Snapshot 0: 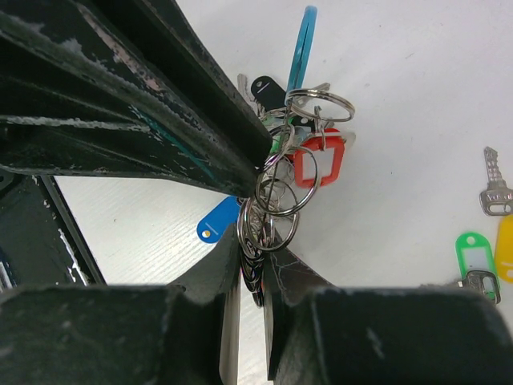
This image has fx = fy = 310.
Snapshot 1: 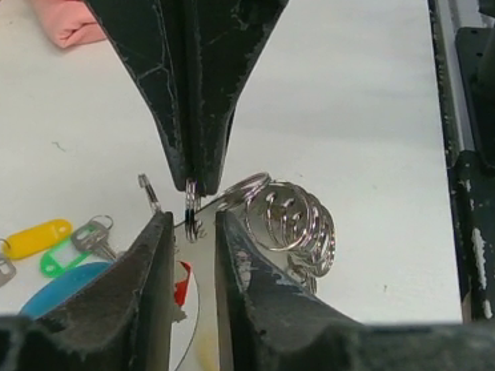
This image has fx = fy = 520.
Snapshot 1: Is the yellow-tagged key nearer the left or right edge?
Left
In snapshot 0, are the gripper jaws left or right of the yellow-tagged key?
Left
